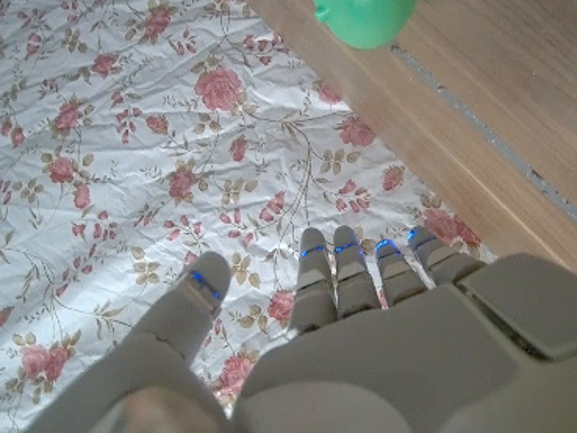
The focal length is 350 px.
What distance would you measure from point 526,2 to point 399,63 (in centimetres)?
17.3

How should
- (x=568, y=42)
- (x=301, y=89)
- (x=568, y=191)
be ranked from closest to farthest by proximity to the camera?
(x=568, y=42) → (x=568, y=191) → (x=301, y=89)

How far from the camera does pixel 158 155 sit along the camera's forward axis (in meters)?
0.70

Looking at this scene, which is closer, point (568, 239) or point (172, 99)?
point (568, 239)

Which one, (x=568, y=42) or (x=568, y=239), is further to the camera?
(x=568, y=239)

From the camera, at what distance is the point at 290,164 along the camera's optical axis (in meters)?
0.61

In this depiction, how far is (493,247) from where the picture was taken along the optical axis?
49.0 centimetres

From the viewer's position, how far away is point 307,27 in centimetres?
49.9

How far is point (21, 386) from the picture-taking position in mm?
679

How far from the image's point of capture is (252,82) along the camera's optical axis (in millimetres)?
667

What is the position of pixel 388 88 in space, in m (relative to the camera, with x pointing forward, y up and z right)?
(0.413, 0.143, 0.123)

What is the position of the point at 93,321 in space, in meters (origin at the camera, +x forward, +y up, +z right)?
(0.669, -0.168, -0.329)

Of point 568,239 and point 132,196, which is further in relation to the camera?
point 132,196

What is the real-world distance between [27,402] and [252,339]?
403 mm

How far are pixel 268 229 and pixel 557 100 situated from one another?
0.45 metres

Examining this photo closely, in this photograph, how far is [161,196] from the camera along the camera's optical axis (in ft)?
2.22

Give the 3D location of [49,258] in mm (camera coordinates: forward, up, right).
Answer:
(723, -72, -427)

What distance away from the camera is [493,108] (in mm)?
263

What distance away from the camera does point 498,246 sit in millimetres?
470

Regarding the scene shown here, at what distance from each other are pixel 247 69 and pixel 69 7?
0.42 metres

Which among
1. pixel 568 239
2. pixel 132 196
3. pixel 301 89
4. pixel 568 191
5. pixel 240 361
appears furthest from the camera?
pixel 132 196

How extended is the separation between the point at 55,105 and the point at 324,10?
0.73m

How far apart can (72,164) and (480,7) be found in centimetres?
73.4
